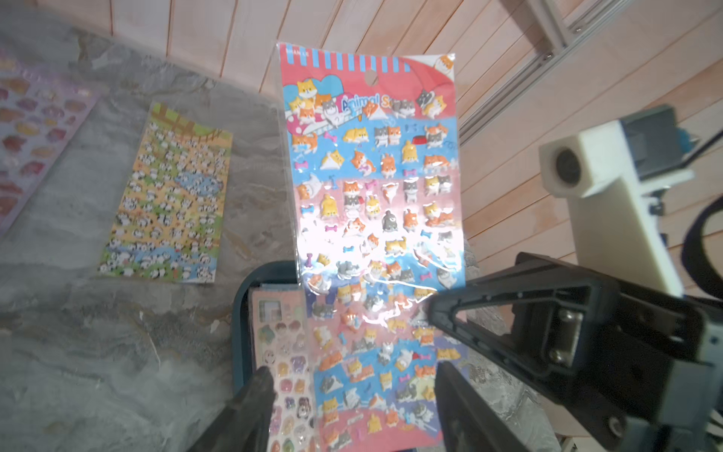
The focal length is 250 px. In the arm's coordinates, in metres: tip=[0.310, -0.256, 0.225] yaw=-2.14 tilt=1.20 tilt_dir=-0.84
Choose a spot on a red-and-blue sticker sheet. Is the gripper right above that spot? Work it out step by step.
Red-and-blue sticker sheet: at (375, 219)
Where the gripper would land: (227, 412)
Gap right in the picture ≈ 0.008 m
Gap up in the picture ≈ 0.068 m
Picture right, in the arm's axes = (cos(yaw), sin(yaw)) = (cos(-2.14), sin(-2.14)) = (-0.539, -0.842)
Picture up, in the arm's axes = (-sin(yaw), cos(yaw)) = (0.842, -0.539)
Move = gap right · picture right + gap up · picture up = 0.008 · (-0.539, -0.842) + 0.068 · (0.842, -0.539) = (0.053, -0.043) m
New position = tip + move = (0.310, -0.256) + (0.053, -0.043) = (0.363, -0.299) m
Distance to move = √(0.053² + (-0.043)²) = 0.068 m
Lined up (within 0.02 m)? 0.068 ≥ 0.02, so no
